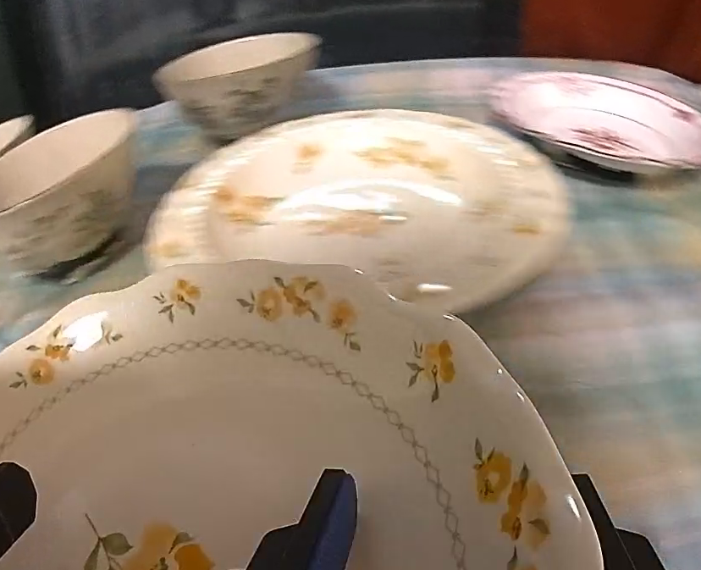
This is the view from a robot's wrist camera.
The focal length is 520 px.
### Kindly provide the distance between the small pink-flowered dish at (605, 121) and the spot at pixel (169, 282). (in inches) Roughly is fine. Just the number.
14

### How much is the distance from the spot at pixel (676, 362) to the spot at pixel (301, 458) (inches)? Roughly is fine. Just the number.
6

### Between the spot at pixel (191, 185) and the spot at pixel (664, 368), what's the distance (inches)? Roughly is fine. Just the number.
10

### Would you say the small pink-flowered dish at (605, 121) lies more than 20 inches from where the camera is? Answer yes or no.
no

